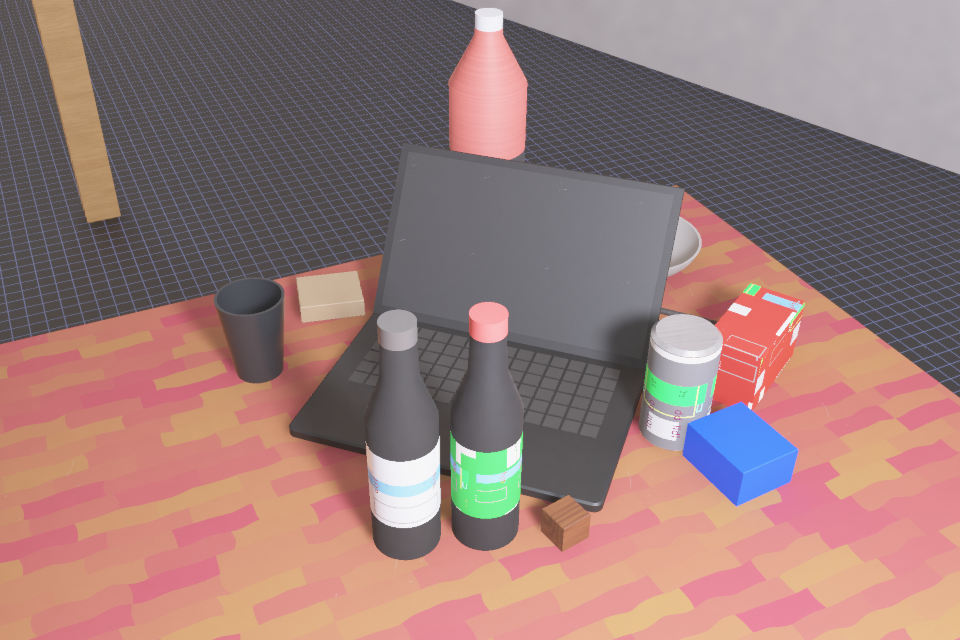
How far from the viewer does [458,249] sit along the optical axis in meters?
1.129

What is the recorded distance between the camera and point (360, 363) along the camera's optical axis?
42.50 inches

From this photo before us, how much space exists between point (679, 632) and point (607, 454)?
0.199 meters

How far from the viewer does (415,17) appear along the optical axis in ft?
13.857

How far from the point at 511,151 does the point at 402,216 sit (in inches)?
5.64

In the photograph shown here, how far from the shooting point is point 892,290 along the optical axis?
259.1 centimetres

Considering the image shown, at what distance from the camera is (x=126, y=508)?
0.924m

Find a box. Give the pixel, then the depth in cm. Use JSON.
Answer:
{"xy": [739, 453], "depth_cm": 92.8}

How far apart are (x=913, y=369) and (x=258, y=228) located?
2047 millimetres

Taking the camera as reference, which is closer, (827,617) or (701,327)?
(827,617)

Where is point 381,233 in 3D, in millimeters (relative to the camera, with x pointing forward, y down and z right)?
(2798, -237, -270)

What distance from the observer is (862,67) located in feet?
10.501

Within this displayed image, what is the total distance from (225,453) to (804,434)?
56.8cm

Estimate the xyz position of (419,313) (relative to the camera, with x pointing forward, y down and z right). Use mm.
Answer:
(1144, -7, -68)

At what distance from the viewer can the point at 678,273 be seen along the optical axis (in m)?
1.252

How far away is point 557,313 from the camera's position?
110.0 cm

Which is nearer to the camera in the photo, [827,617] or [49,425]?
[827,617]

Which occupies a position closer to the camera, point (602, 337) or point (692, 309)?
point (602, 337)
